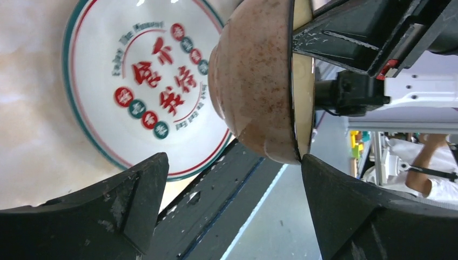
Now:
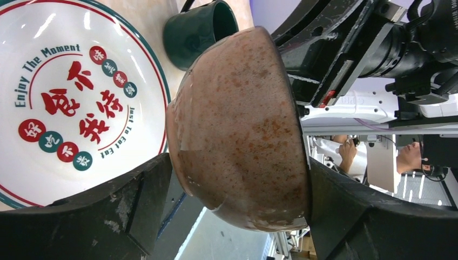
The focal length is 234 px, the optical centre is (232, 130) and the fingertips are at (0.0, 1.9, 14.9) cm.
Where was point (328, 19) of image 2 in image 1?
out of view
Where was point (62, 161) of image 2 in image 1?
[145, 127]
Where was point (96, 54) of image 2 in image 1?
[177, 31]
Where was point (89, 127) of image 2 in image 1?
[167, 99]
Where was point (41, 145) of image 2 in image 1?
[129, 111]
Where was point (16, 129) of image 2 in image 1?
[112, 95]
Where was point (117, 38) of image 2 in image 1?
[195, 17]
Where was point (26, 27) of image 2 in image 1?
[124, 5]
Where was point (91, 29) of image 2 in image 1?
[174, 8]
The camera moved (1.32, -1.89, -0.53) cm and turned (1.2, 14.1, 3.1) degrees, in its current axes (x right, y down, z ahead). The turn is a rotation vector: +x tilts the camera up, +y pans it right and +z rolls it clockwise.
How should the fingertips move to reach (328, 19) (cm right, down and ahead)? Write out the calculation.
In image 1: out of view, so can't triangulate
Depth by eye ≈ 17.0 cm
Right of the camera = (x − centre x) × depth / focal length = (328 − 232) × 17.0 / 234 = 7.0 cm
Down from the camera = (y − centre y) × depth / focal length = (19 − 130) × 17.0 / 234 = -8.1 cm
Offset = (right, down, depth) − fingertips = (7.0, -8.1, 17.0) − (0.0, 1.9, 14.9) = (7.0, -10.0, 2.1) cm
Would the fingertips close on that exact spot? no
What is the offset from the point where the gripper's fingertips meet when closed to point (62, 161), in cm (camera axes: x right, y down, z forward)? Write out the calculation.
In image 1: (145, 127)
Lens distortion: small
With the camera's turn undone = (145, 127) rotated by (-1.2, -14.1, -3.1) degrees = (71, 139)
Parallax in y = 139 − 161 = -22 px
Pixels from centre = 139 − 130 = 9 px
Depth = (focal length × move down − pixels from centre × move ahead) / parallax = (234 × (-1.89) − 9 × (-0.53)) / (-22) = (-442.26 − (-4.77)) / (-22) = -437.49 / (-22) = 19.9 cm
Right of the camera ≈ -14.7 cm
Down from the camera ≈ 2.7 cm
Offset = (right, down, depth) − fingertips = (-14.7, 2.7, 19.9) − (0.0, 1.9, 14.9) = (-14.7, 0.8, 5.0) cm
Would the fingertips close on that exact spot? no
